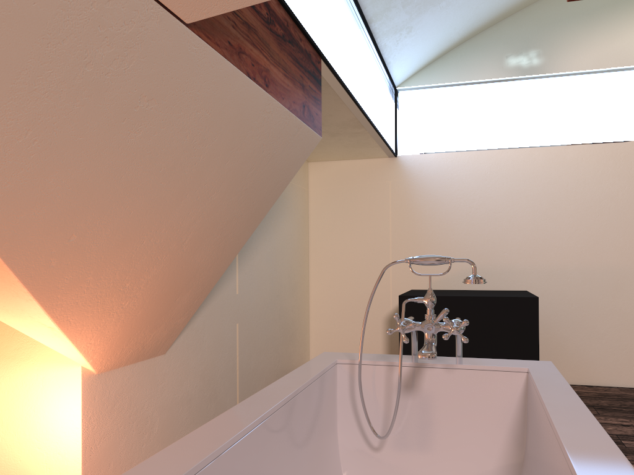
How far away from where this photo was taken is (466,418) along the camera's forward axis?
178 centimetres

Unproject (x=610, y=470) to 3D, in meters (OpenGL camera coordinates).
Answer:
(0.48, -0.35, -0.90)

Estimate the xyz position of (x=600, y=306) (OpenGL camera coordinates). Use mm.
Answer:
(2237, -372, -4333)

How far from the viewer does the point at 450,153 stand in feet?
15.3

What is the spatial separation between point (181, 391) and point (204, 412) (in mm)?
309

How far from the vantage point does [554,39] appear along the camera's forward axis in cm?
449

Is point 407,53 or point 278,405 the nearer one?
point 278,405

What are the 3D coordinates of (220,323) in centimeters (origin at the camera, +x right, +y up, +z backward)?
(-57, -38, -324)

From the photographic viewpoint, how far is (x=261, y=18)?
70.3 inches

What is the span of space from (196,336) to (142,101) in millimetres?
1823

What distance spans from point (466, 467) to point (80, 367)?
1.44 m

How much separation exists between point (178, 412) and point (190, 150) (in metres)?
1.62

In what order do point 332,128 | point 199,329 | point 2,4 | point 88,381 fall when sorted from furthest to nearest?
point 332,128
point 199,329
point 88,381
point 2,4

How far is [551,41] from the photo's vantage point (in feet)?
14.8

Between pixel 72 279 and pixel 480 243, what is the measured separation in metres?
3.64

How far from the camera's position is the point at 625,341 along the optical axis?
4286mm

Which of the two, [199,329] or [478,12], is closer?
[199,329]

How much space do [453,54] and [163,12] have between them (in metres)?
3.99

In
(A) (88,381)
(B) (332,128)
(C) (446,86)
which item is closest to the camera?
(A) (88,381)

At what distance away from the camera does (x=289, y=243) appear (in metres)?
4.46

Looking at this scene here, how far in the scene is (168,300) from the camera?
226cm

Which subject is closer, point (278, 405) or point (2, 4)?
point (2, 4)

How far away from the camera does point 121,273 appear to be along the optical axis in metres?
1.80
